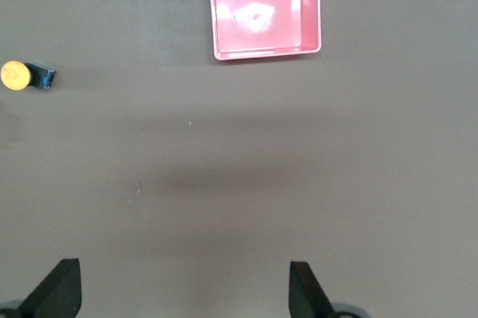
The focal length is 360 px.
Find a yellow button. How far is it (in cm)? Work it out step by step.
Location: (17, 75)
Endpoints: (4, 64), (26, 86)
Size in pixels = √((26 − 4)² + (86 − 64)²) = 31 px
Physical size ≈ 4.1 cm
Distance from the camera = focal length × physical size / size in pixels = 360 × 4.1 / 31 = 47.6 cm
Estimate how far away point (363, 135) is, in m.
0.577
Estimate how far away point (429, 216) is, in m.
0.610
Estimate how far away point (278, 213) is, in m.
0.604
